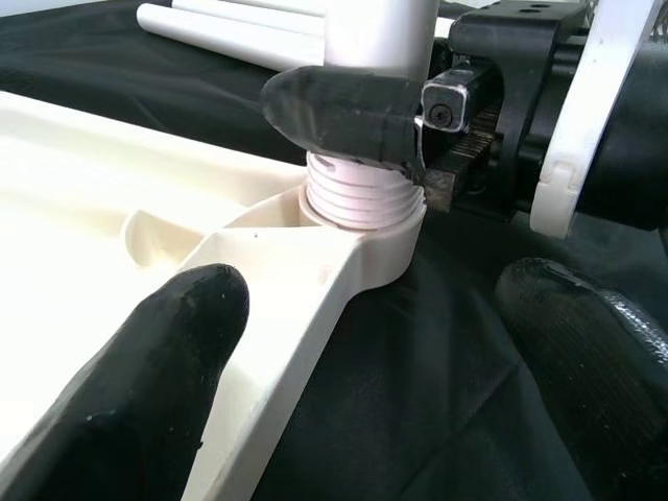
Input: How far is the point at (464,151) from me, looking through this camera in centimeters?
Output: 10.6 centimeters
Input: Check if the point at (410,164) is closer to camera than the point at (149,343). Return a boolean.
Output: false
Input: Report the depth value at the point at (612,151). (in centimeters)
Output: 9.6 centimeters
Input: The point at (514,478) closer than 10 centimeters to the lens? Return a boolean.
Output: false
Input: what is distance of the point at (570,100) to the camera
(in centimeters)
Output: 10.0 centimeters
